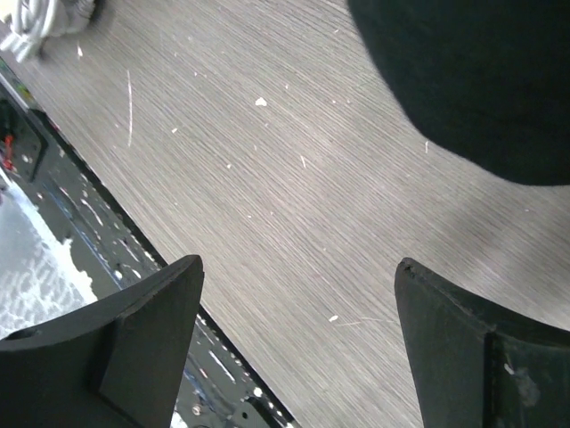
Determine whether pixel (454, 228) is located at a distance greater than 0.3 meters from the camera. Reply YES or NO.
NO
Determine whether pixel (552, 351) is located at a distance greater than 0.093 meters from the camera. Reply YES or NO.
NO
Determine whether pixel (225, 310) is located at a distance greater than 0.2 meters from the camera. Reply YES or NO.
YES
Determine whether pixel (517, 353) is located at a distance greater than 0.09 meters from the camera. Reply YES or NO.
NO
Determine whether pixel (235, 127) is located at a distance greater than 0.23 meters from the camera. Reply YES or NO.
YES
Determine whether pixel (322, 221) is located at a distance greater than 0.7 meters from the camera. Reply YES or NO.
NO
